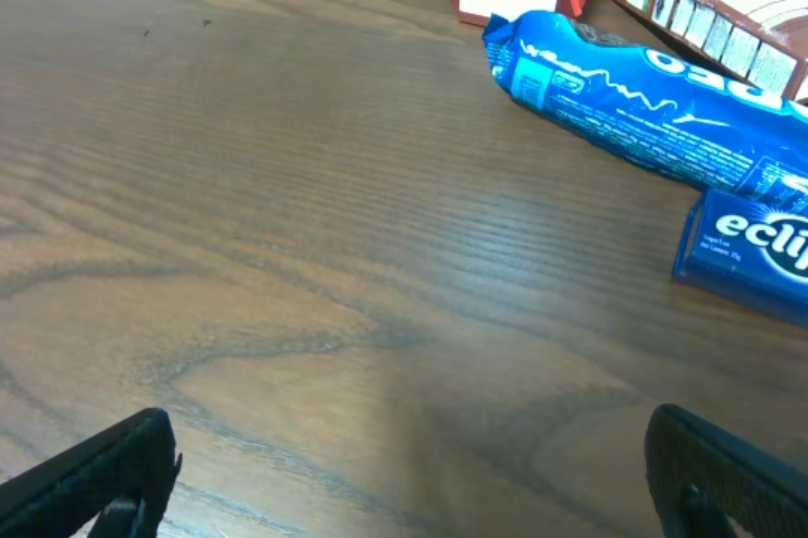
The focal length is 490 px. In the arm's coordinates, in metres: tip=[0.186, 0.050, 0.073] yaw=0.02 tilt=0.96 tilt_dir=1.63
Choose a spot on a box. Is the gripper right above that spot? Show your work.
Box: pixel (801, 47)
Going straight down, the gripper lands at: (416, 490)
Offset right in the image: about 0.161 m
Offset up in the image: about 0.161 m
Image right, in the arm's axes = (cos(yaw), sin(yaw)) = (cos(0.02), sin(0.02)) = (1.000, 0.020)
Image up, in the arm's axes = (-sin(yaw), cos(yaw)) = (-0.020, 1.000)
Move = offset right * image right + offset up * image up = 0.161 * (1.000, 0.020) + 0.161 * (-0.020, 1.000) = (0.158, 0.164) m
Goal = tip + move = (0.186, 0.050) + (0.158, 0.164) = (0.344, 0.214) m
Length of the move = sqrt(0.158^2 + 0.164^2) = 0.228 m
Lined up (within 0.02 m)? 0.228 >= 0.02, so no
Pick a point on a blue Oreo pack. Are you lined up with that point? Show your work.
Blue Oreo pack: pixel (721, 135)
Going straight down, the gripper lands at: (416, 490)
Offset right in the image: about 0.126 m
Offset up in the image: about 0.128 m
Image right, in the arm's axes = (cos(yaw), sin(yaw)) = (cos(0.02), sin(0.02)) = (1.000, 0.020)
Image up, in the arm's axes = (-sin(yaw), cos(yaw)) = (-0.020, 1.000)
Move = offset right * image right + offset up * image up = 0.126 * (1.000, 0.020) + 0.128 * (-0.020, 1.000) = (0.123, 0.131) m
Goal = tip + move = (0.186, 0.050) + (0.123, 0.131) = (0.309, 0.181) m
Length of the move = sqrt(0.123^2 + 0.131^2) = 0.180 m
Lined up (within 0.02 m)? 0.180 >= 0.02, so no
